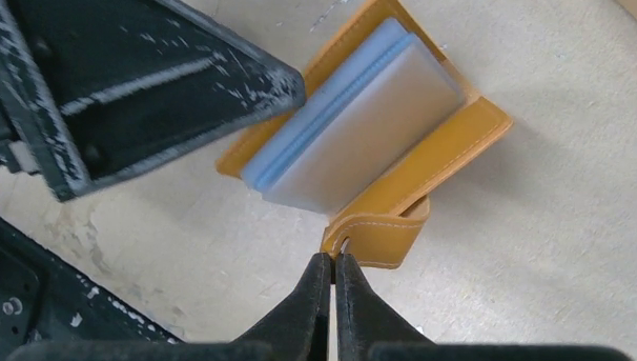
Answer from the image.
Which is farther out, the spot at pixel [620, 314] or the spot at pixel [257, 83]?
the spot at pixel [620, 314]
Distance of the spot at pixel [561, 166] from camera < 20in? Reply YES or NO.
YES
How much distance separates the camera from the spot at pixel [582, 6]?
8.2in
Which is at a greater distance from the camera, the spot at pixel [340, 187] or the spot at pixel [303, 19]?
the spot at pixel [303, 19]
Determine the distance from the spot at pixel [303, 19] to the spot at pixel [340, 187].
4.1in
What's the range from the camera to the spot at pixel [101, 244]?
12.8in
